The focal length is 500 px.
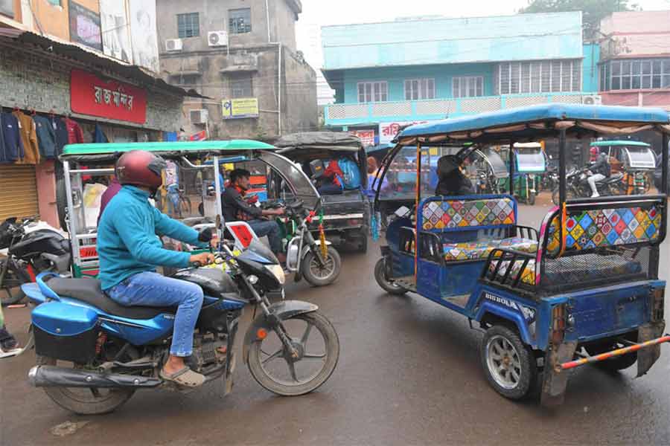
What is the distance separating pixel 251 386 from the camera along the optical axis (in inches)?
156

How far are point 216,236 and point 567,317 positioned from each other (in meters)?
2.53

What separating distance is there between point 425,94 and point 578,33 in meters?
7.99

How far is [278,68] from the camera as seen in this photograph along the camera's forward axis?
2581cm

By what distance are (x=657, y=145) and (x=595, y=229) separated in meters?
22.9

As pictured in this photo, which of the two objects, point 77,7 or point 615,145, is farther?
point 615,145

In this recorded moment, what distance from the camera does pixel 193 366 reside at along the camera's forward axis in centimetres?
339

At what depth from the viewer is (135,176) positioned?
10.6 feet

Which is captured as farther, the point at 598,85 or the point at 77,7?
the point at 598,85

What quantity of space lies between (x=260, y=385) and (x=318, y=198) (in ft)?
13.2

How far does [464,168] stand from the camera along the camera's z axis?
746 cm

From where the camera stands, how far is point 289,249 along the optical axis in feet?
22.5

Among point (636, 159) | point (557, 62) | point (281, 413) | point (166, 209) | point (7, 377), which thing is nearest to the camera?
point (281, 413)

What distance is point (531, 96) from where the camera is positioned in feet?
79.1

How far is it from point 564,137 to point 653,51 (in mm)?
27334

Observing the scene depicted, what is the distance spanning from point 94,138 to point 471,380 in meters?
10.6

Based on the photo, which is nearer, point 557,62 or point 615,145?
point 615,145

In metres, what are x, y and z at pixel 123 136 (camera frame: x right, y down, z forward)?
(-5.76, -2.37, 13.73)

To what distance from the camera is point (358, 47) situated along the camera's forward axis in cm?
2570

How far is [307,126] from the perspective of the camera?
99.1 feet

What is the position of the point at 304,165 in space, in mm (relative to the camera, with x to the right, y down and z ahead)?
(-670, -1281, 11172)

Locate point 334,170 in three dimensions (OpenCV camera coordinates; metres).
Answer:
(-0.01, -1.09, 10.47)

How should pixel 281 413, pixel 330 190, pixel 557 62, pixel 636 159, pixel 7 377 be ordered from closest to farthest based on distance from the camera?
pixel 281 413 → pixel 7 377 → pixel 330 190 → pixel 636 159 → pixel 557 62
